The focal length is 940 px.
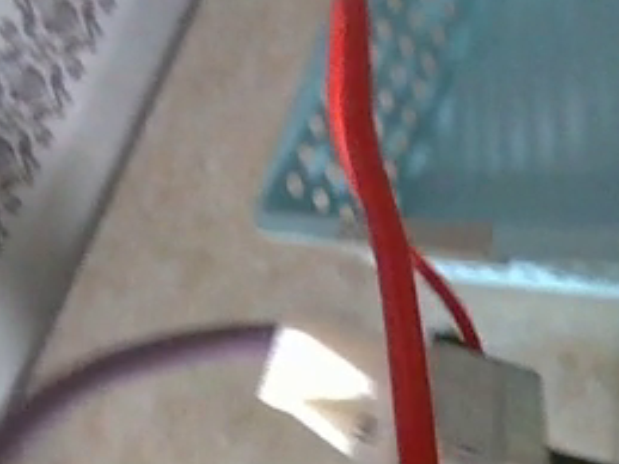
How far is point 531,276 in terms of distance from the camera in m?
0.369

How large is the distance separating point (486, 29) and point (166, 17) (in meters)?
0.411

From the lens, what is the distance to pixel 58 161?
78.8cm

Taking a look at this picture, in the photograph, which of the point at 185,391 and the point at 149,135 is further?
the point at 149,135

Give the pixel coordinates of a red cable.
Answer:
(397, 348)

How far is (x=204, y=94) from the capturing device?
27.39 inches

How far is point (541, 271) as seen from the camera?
1.114 ft

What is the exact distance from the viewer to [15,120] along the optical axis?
0.767 metres

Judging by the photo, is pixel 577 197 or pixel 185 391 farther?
pixel 185 391

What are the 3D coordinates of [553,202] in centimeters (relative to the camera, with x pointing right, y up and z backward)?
(10.5, 1.3, -40.0)

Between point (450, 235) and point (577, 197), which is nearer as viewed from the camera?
point (450, 235)

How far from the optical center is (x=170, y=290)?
62.0cm

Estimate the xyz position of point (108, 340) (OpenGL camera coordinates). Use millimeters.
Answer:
(-136, -76, -657)

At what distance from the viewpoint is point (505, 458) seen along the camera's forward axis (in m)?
0.157

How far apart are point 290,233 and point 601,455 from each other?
0.153 metres

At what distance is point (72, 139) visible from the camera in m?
0.794

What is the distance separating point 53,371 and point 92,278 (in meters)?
0.073

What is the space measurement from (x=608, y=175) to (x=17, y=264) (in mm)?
534
